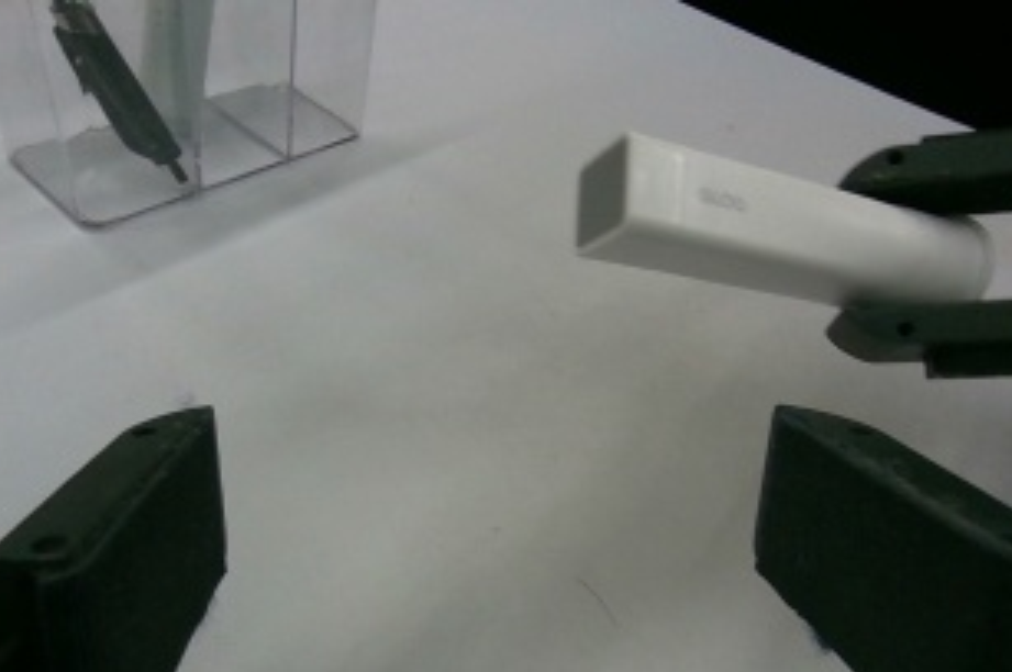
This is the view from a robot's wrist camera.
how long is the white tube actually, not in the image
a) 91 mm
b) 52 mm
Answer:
a)
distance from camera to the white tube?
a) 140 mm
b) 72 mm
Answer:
a)
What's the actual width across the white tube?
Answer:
23 mm
